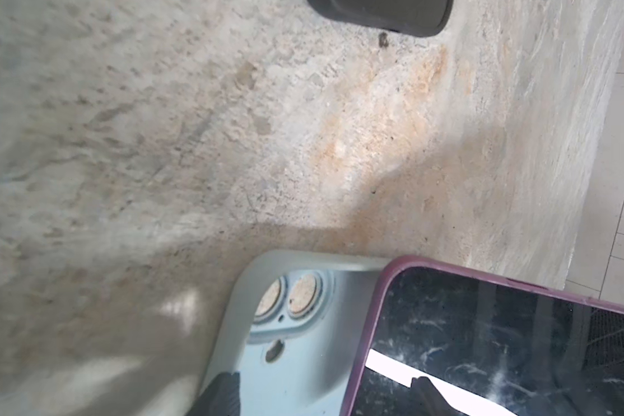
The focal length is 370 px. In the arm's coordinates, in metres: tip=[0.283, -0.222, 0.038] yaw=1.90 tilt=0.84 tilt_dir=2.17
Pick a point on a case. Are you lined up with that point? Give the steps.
Case: at (289, 372)
Where the gripper would land if it went straight down: (250, 340)
Offset right in the picture ≈ 0.015 m
Offset up in the picture ≈ -0.021 m
Picture right, in the arm's axes = (cos(yaw), sin(yaw)) = (cos(1.90), sin(1.90)) = (-0.323, 0.946)
Picture up, in the arm's axes = (-sin(yaw), cos(yaw)) = (-0.946, -0.323)
Move = offset right × picture right + offset up × picture up = 0.015 × (-0.323, 0.946) + (-0.021) × (-0.946, -0.323) = (0.015, 0.021) m
Target = tip + move = (0.283, -0.222) + (0.015, 0.021) = (0.298, -0.201) m
Length of the move = √(0.015² + 0.021²) = 0.026 m
Lined up (within 0.02 m)? 0.026 ≥ 0.02, so no
